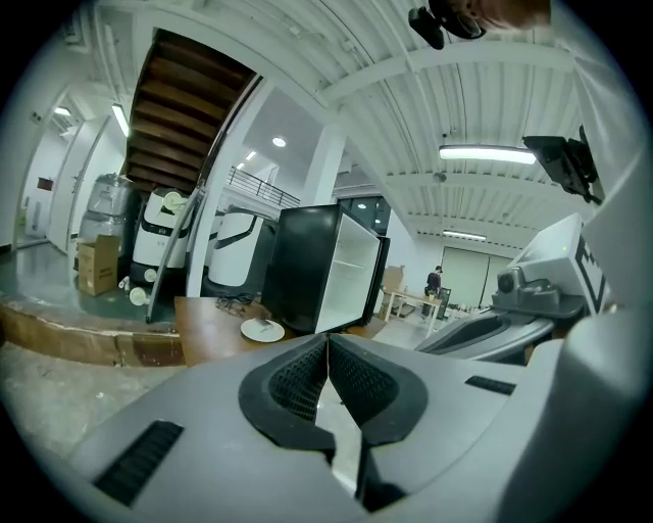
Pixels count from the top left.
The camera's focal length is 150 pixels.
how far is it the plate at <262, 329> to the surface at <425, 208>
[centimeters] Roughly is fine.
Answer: I get 512 centimeters.
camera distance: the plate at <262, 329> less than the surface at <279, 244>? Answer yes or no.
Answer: Yes.
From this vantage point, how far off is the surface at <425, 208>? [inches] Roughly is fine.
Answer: The camera is 161 inches from the surface at <425, 208>.
